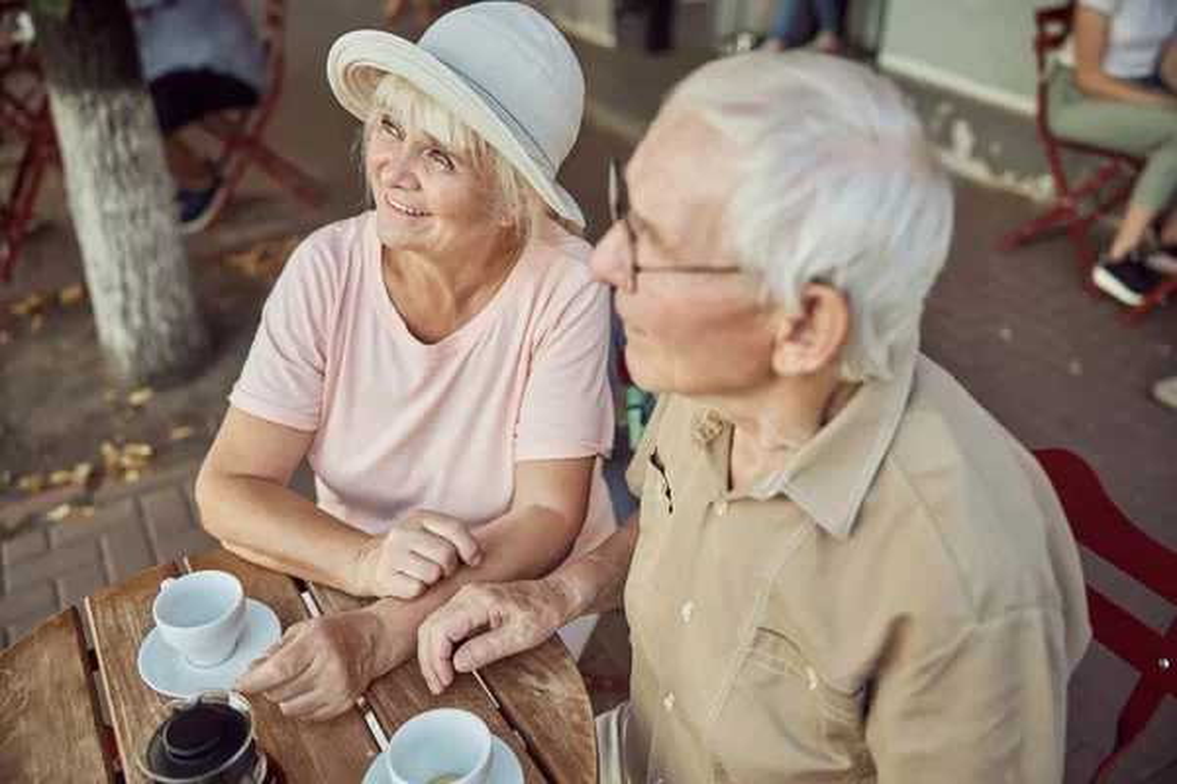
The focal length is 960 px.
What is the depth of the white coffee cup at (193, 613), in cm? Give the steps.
Opposite edges: (200, 570), (199, 666)
Physical size ≈ 16.3 cm
Size in pixels = √((200 - 199)² + (666 - 570)²) = 96 px
Distance from the camera = focal length × physical size / size in pixels = 960 × 16.3 / 96 = 163.0 cm
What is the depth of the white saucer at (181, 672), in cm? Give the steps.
Opposite edges: (138, 673), (281, 630)
Physical size ≈ 25.0 cm
Size in pixels = √((281 - 138)² + (673 - 630)²) = 149 px
Distance from the camera = focal length × physical size / size in pixels = 960 × 25.0 / 149 = 161.1 cm
